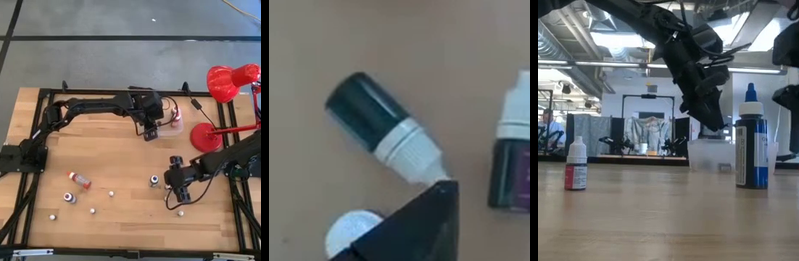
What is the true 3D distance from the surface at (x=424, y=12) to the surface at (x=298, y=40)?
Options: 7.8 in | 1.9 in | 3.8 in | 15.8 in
1.9 in
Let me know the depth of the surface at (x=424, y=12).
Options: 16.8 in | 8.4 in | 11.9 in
8.4 in
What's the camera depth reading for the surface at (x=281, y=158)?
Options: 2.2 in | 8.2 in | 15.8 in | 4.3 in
8.2 in
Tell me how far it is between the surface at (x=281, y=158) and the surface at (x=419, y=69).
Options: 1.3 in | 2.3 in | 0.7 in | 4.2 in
2.3 in
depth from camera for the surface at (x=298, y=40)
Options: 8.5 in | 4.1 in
8.5 in
